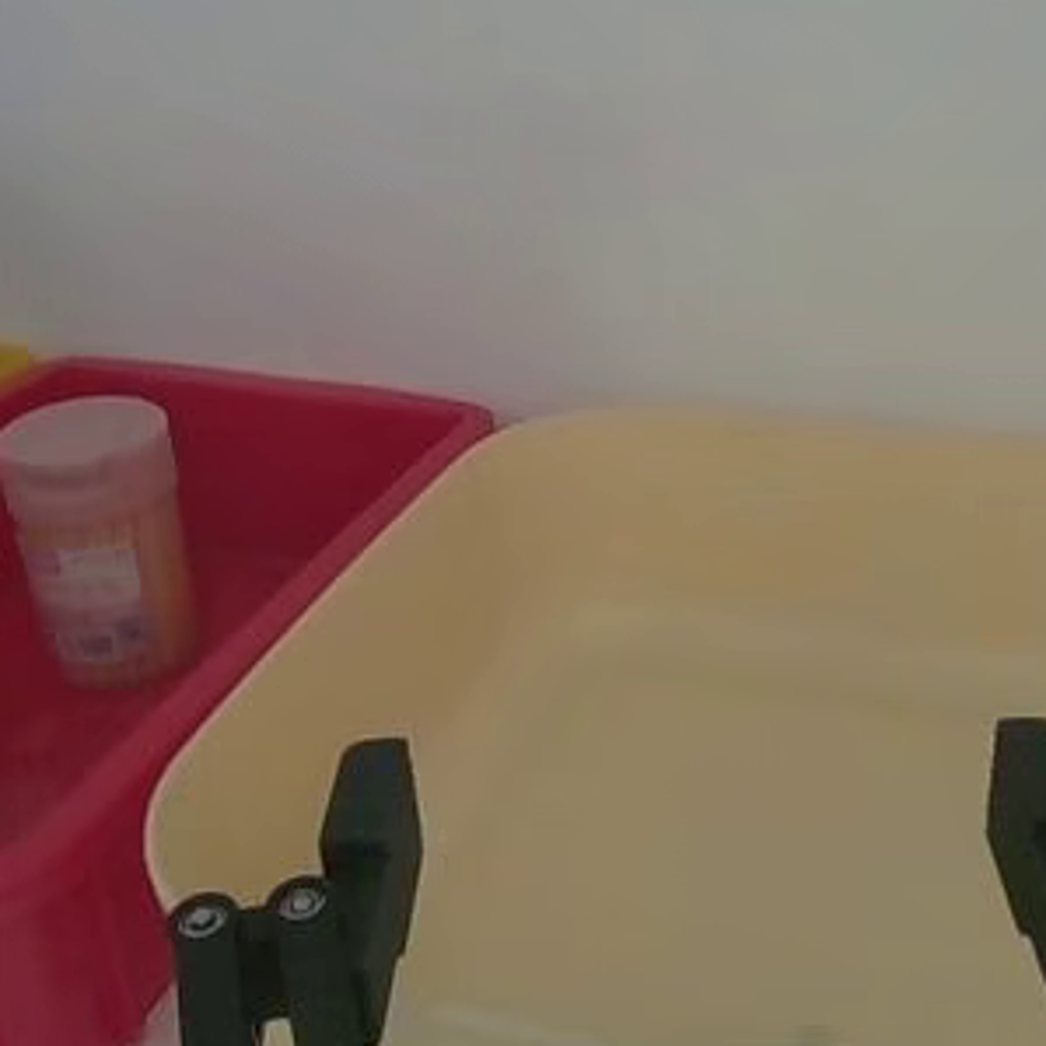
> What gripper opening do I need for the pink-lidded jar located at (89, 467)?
4.4 centimetres
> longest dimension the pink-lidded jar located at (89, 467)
8.9 centimetres
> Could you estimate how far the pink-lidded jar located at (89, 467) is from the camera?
39.1 centimetres
